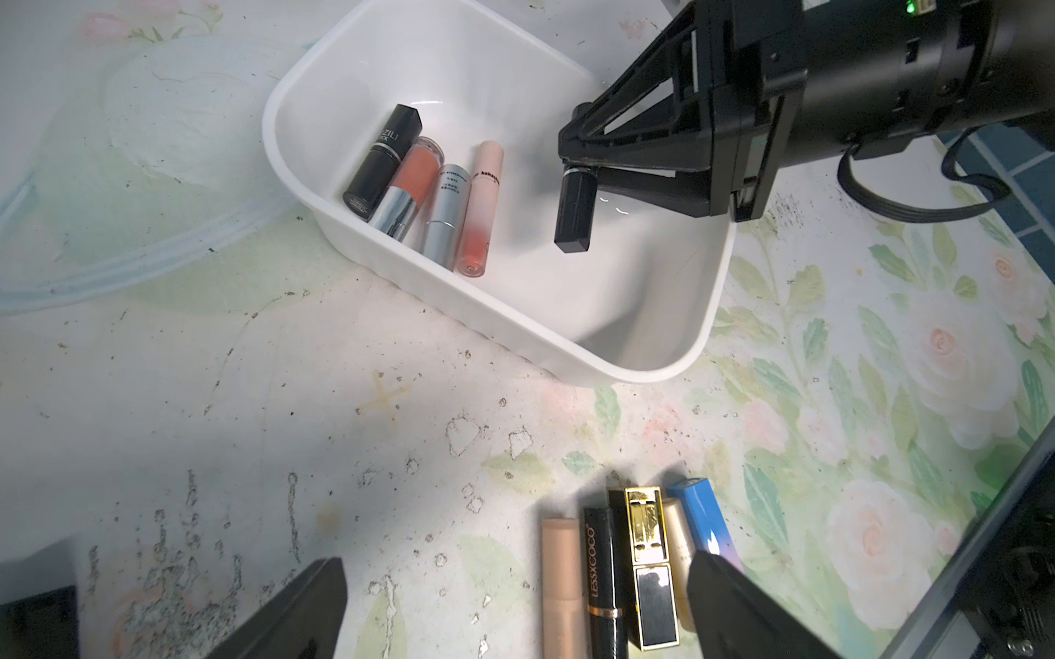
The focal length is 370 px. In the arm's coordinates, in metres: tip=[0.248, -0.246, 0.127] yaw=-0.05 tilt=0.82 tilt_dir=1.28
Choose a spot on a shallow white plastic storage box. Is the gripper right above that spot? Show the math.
Shallow white plastic storage box: at (606, 314)
Where the gripper would land: (464, 519)
Error right in the image ≈ 0.094 m
Error up in the image ≈ 0.123 m
Image right, in the arm's axes = (cos(yaw), sin(yaw)) = (cos(-0.05), sin(-0.05)) = (0.999, -0.050)
Image up, in the arm's axes = (-sin(yaw), cos(yaw)) = (0.050, 0.999)
Move = error right * image right + error up * image up = 0.094 * (0.999, -0.050) + 0.123 * (0.050, 0.999) = (0.100, 0.118) m
New position = tip + move = (0.248, -0.246) + (0.100, 0.118) = (0.348, -0.128) m
Distance to move = sqrt(0.100^2 + 0.118^2) = 0.155 m
Lined up (within 0.02 m)? 0.155 >= 0.02, so no
